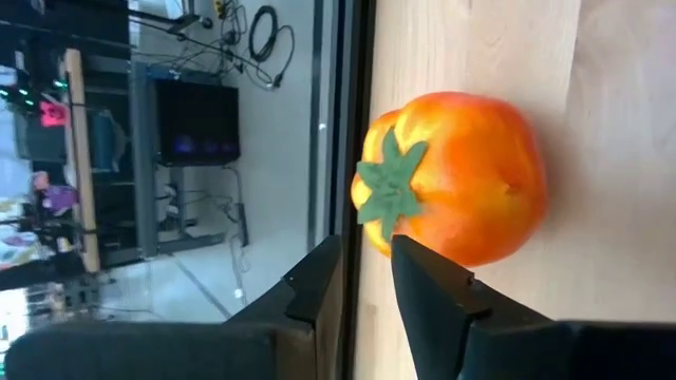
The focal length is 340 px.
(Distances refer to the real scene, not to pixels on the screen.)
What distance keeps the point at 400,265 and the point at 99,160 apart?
3.249m

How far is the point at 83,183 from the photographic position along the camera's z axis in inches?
76.09

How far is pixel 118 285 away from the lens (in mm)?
4885

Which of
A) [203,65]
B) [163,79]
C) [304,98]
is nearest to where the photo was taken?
[304,98]

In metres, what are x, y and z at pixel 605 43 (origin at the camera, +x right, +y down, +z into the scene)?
(0.101, -0.057, 0.129)

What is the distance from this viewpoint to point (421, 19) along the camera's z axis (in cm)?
18.7

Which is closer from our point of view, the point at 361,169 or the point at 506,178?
the point at 506,178

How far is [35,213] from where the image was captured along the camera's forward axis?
2117mm

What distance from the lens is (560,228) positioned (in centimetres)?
14.5

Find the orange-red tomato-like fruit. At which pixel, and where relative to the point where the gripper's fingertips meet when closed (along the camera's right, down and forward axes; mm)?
(454, 173), offset (29, -26, 7)

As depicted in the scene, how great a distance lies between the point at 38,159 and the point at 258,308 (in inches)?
157.55

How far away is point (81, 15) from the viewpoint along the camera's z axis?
220.9 cm

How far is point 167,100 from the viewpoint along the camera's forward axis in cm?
192.7

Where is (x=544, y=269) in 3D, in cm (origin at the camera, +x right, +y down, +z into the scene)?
(9.1, 3.4, 15.1)

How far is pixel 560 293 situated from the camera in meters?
0.147

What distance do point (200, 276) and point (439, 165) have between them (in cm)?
319.8

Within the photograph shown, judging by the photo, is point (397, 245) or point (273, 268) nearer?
point (397, 245)

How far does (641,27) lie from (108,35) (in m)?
2.952
